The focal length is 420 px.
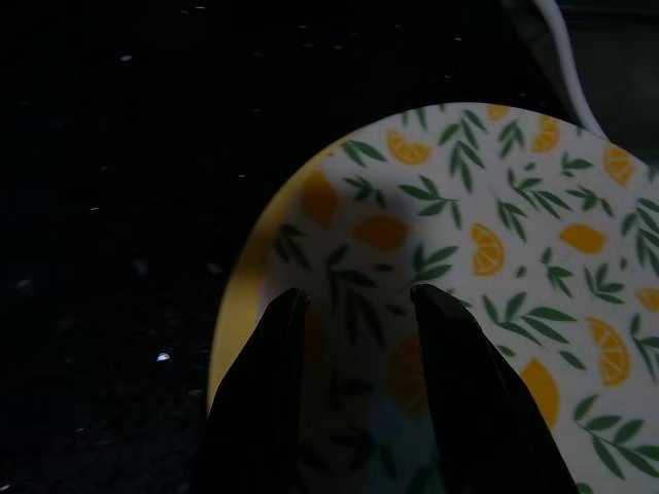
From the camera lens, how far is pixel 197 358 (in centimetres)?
13.2

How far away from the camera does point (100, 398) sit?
0.122m

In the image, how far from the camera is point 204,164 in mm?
167

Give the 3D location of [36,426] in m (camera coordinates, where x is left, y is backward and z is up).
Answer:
(0.084, -0.117, -0.051)

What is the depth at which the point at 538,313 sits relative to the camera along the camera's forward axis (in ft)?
0.472

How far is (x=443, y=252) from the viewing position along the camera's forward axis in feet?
0.473

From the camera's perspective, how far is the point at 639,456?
130 millimetres

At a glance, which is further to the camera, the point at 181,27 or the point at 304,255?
the point at 181,27

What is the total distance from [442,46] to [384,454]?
21.8cm

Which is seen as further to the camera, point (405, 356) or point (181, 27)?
point (181, 27)

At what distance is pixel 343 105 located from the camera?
0.648ft

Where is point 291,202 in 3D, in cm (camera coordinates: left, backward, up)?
(1.4, -14.0, 1.4)

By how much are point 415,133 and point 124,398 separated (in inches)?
5.29

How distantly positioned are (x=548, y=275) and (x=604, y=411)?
0.047m

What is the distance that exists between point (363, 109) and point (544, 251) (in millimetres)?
103

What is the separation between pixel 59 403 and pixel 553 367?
152 mm

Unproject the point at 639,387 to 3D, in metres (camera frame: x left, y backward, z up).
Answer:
(-0.103, -0.138, -0.048)

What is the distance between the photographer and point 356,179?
0.482ft

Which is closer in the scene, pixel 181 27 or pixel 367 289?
pixel 367 289

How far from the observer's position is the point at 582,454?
122 mm

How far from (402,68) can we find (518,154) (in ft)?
0.279
